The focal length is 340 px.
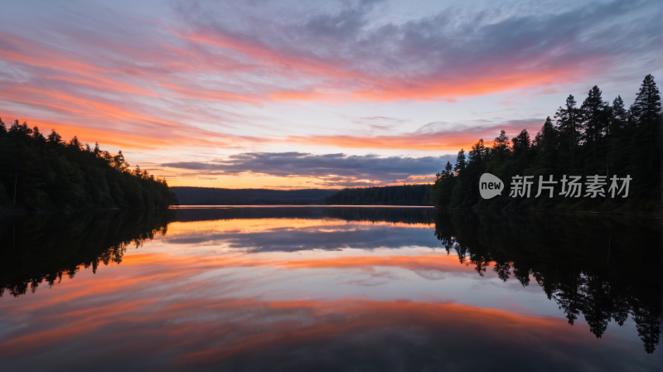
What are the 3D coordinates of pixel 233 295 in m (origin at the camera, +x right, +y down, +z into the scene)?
(-2.65, 2.96, 9.20)

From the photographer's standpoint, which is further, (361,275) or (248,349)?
(361,275)

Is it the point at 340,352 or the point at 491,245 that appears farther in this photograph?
the point at 491,245

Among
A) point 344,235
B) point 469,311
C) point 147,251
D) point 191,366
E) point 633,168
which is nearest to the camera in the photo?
point 191,366

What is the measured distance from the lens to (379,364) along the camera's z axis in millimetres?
5371

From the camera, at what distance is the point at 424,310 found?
8.07m

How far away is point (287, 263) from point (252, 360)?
348 inches

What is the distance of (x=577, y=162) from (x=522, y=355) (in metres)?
76.6

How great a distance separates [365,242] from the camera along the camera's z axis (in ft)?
70.7

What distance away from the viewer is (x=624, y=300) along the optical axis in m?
8.84

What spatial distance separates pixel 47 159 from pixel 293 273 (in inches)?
3561

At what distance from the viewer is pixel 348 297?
29.9ft

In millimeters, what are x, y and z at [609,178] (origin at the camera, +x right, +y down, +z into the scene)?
(47639, -1278, 58344)

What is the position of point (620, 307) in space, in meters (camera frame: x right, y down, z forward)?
(7.03, 2.97, 8.29)

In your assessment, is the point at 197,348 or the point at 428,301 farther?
the point at 428,301

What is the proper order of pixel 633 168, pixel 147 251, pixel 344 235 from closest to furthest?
pixel 147 251, pixel 344 235, pixel 633 168

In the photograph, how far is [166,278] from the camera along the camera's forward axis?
1134 centimetres

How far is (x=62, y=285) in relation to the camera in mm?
10273

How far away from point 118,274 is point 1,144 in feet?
254

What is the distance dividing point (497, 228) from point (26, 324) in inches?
1312

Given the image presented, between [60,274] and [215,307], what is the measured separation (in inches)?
294

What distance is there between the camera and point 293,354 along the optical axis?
5.68 metres

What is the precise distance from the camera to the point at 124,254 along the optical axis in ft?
52.6
